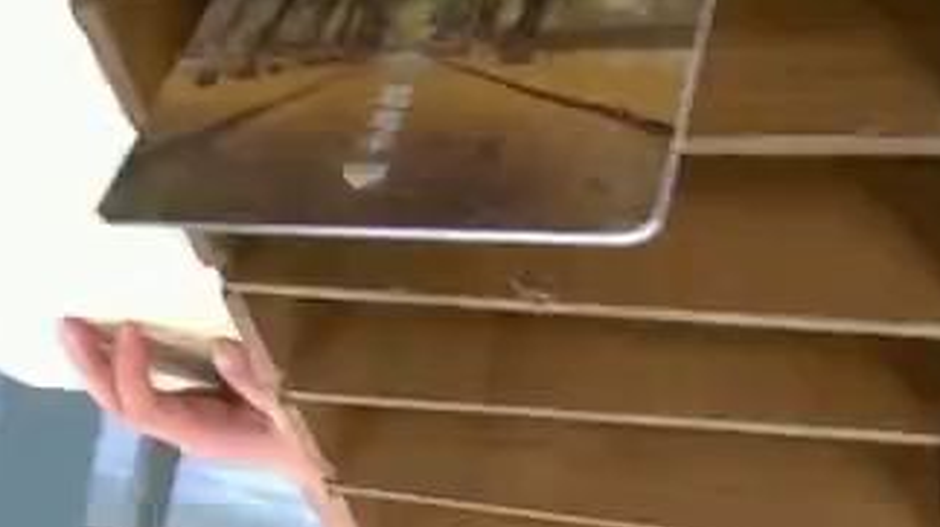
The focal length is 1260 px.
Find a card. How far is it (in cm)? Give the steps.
Pixel: (423, 106)
Edge pixels: (146, 98), (685, 98)
Span in the image = 685 − 146 = 539 px
Real span ≈ 5.5 cm
Depth = focal length × real span ÷ span in the image = 1260 × 5.5 ÷ 539 = 12.9 cm
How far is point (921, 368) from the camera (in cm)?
16.9
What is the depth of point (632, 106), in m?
0.112
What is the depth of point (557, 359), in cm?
18.8
